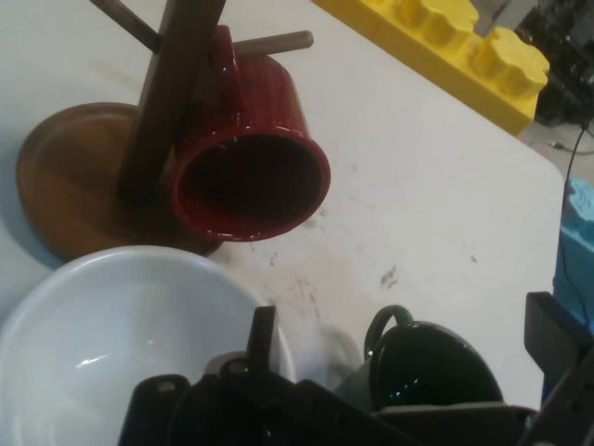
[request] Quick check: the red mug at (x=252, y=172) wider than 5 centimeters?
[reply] Yes.
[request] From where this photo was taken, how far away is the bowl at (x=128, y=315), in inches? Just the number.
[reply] 12.6
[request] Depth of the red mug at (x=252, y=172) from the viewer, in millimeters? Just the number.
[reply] 388
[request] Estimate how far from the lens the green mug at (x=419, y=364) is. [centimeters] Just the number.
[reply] 35.7
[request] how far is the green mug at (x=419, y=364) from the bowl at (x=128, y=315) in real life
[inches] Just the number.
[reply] 7.1
